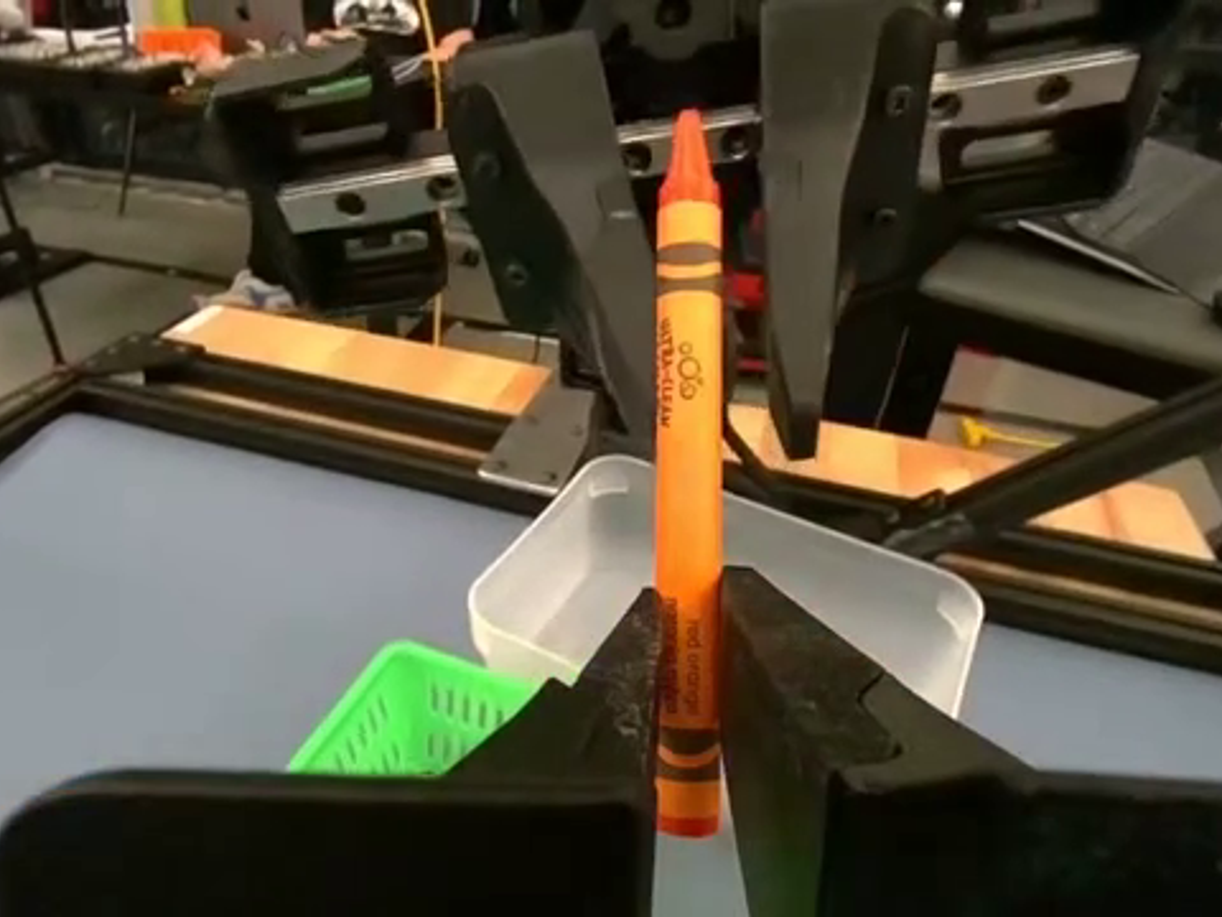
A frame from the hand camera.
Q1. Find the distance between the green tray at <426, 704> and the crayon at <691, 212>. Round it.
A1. Around 26 centimeters.

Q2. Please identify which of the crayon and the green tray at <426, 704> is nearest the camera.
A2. The crayon.

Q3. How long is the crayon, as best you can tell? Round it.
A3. Around 9 centimeters.

